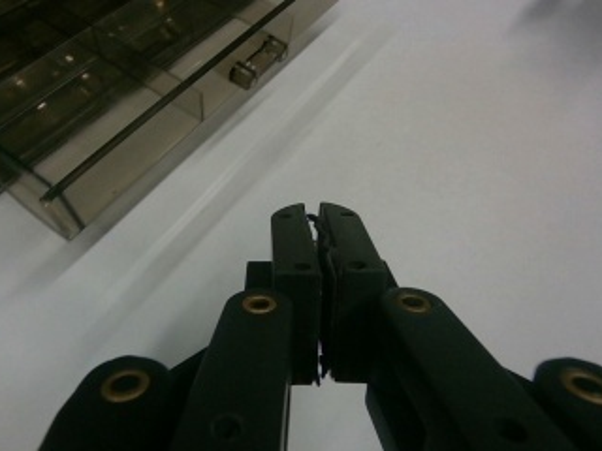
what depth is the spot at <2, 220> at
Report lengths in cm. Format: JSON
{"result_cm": 18.3}
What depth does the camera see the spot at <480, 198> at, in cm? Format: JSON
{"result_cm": 22.2}
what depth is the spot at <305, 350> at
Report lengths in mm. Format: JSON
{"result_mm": 82}
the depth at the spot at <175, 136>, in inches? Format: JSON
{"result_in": 6.8}
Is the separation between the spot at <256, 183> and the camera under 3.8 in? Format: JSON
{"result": false}
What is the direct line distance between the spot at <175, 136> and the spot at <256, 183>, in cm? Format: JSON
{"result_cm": 5.1}
